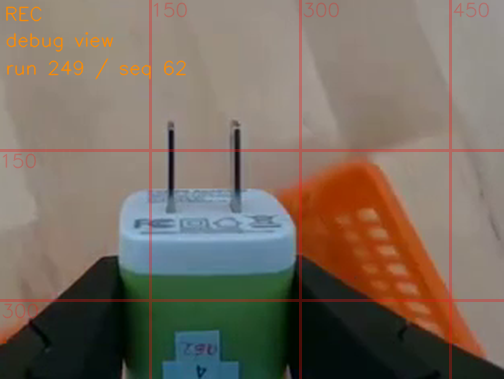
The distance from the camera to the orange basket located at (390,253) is 21.5 centimeters.
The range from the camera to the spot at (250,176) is 23.2 centimeters.
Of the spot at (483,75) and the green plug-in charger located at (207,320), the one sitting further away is the spot at (483,75).
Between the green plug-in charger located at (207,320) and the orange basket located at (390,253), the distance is 14.0 centimeters.
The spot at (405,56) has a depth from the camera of 23.6 centimeters.
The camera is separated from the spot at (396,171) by 23.3 centimeters.
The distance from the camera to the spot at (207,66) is 23.5 centimeters.
